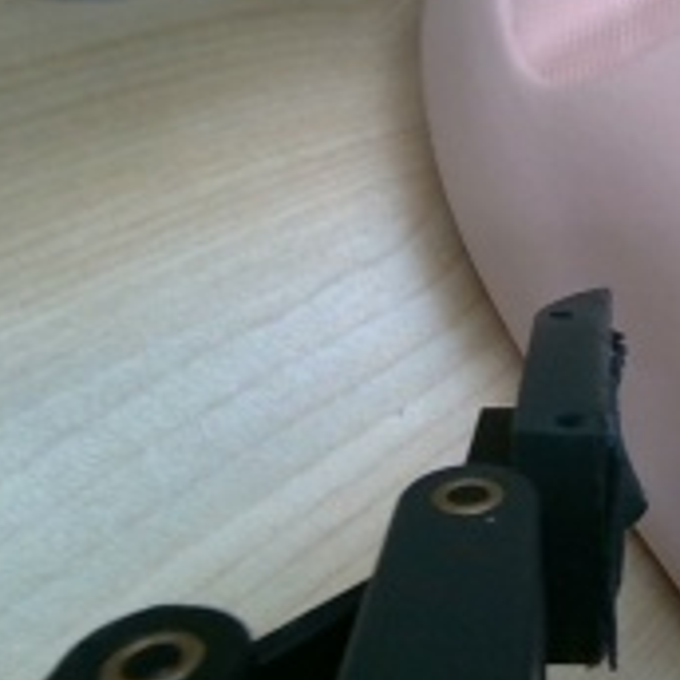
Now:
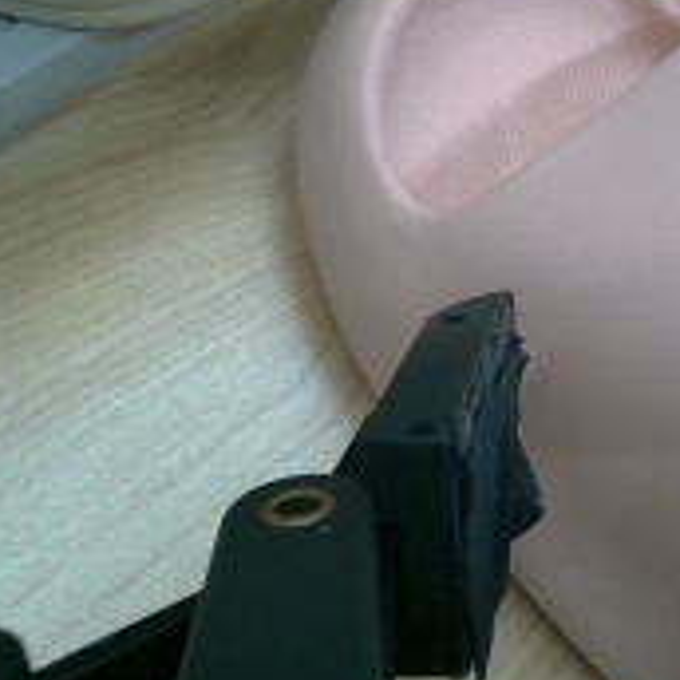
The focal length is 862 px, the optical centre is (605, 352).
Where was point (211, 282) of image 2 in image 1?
[326, 141]
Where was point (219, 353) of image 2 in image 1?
[327, 208]
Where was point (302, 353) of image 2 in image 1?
[404, 221]
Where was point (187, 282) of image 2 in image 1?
[304, 138]
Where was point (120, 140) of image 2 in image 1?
out of view
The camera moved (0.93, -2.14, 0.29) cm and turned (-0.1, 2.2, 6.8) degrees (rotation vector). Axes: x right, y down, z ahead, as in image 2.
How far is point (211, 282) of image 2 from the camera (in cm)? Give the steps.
Match in image 1: (326, 141)
Lens distortion: small
Without the rotation = (326, 141) rotated by (0.1, -2.2, -6.8) degrees = (265, 173)
Parallax in y = 173 - 282 = -109 px
Pixels from centre = 173 - 352 = -179 px
Depth = (focal length * move down - pixels from centre * move ahead) / parallax = (862 * (-2.14) - (-179) * 0.29) / (-109) = (-1844.68 - (-51.91)) / (-109) = -1792.77 / (-109) = 16.4 cm
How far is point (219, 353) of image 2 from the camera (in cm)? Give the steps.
Match in image 1: (327, 208)
Lens distortion: small
Without the rotation = (327, 208) rotated by (0.1, -2.2, -6.8) degrees = (274, 241)
Parallax in y = 241 - 353 = -112 px
Pixels from centre = 241 - 352 = -111 px
Depth = (focal length * move down - pixels from centre * move ahead) / parallax = (862 * (-2.14) - (-111) * 0.29) / (-112) = (-1844.68 - (-32.19)) / (-112) = -1812.49 / (-112) = 16.2 cm
